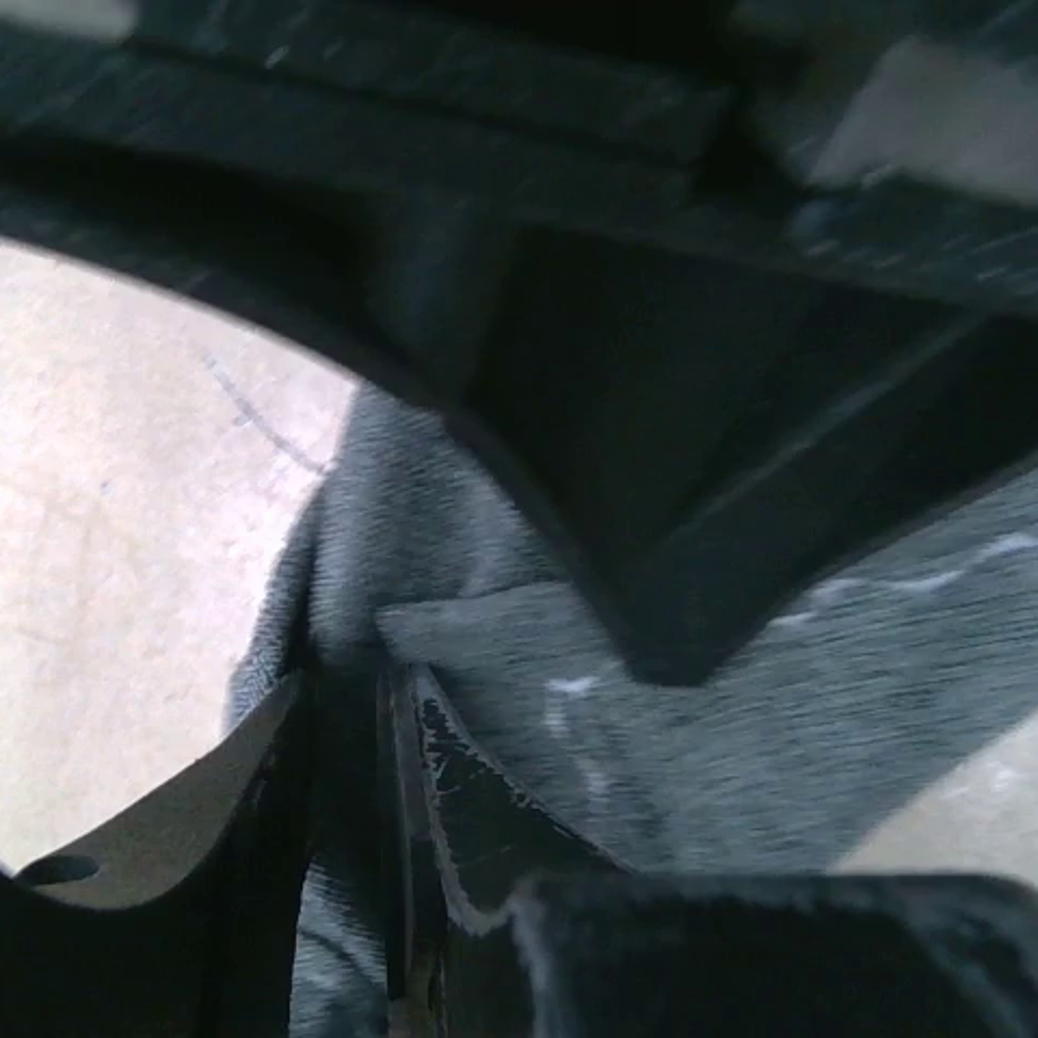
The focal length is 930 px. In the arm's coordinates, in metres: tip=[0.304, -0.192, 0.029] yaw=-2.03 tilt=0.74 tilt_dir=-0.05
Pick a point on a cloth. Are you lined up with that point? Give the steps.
Cloth: pixel (818, 671)
Where the gripper would land, going straight down: (359, 685)
Offset right in the picture: about 0.067 m
Offset up in the picture: about 0.009 m
Picture right, in the arm's axes = (cos(yaw), sin(yaw)) = (cos(-2.03), sin(-2.03)) = (-0.443, -0.896)
Picture up, in the arm's axes = (-sin(yaw), cos(yaw)) = (0.896, -0.443)
Move = offset right * picture right + offset up * picture up = 0.067 * (-0.443, -0.896) + 0.009 * (0.896, -0.443) = (-0.022, -0.064) m
Goal = tip + move = (0.304, -0.192) + (-0.022, -0.064) = (0.282, -0.256) m
Length of the move = sqrt((-0.022)^2 + (-0.064)^2) = 0.068 m
Lined up (within 0.02 m)? 0.068 >= 0.02, so no
